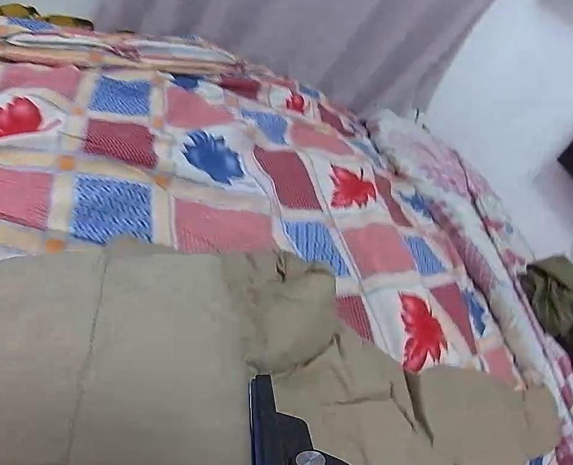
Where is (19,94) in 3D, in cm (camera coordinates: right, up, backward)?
(-35.2, 20.8, -39.5)

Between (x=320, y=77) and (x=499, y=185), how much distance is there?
2.309 ft

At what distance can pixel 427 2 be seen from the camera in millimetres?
906

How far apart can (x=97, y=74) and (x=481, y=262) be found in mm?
864

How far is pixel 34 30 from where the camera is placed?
1.556 feet

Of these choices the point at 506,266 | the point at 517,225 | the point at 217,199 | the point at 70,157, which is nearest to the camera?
the point at 70,157

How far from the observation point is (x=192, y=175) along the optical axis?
0.476 m

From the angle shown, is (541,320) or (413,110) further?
(413,110)

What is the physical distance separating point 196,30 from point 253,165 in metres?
0.440

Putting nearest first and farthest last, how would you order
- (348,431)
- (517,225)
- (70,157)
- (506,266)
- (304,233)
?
(348,431)
(70,157)
(304,233)
(506,266)
(517,225)

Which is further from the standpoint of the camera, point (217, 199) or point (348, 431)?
point (217, 199)

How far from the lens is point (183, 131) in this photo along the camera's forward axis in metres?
0.520

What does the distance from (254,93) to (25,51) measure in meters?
0.476

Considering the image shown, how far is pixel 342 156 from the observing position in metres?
0.783

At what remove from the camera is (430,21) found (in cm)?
96.2

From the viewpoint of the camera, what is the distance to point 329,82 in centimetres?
108.1

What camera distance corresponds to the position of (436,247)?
0.761 metres

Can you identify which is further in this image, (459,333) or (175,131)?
(459,333)

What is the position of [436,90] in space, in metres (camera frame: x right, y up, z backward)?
(0.528, 0.511, -1.182)

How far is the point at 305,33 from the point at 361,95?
325mm

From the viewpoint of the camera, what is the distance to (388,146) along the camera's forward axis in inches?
42.01

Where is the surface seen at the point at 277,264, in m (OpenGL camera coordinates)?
(-0.010, -0.035, -0.411)

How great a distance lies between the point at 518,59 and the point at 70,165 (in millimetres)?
1339
